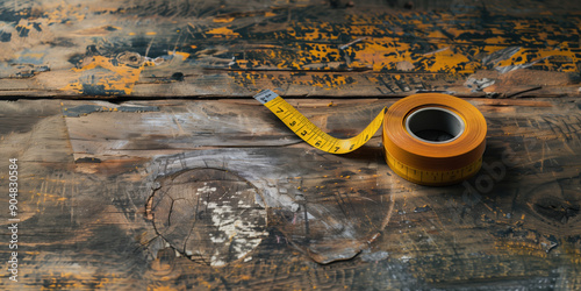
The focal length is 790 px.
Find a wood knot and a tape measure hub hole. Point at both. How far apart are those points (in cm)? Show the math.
Wood knot: at (208, 215), depth: about 45.2 cm
Tape measure hub hole: at (435, 125), depth: about 48.9 cm
Gap in the image plane: about 14.6 cm
Depth gap = 48.9 - 45.2 = 3.7 cm
Distance = sqrt(gap in the image plane^2 + depth gap^2) = sqrt(14.6^2 + 3.7^2) = 15.1 cm
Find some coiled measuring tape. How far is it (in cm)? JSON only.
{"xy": [406, 136], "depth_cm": 45.6}
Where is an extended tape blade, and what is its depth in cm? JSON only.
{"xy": [314, 129], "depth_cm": 50.1}
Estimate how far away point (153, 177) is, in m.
0.472
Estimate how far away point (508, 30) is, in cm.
58.1
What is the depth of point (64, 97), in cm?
52.5
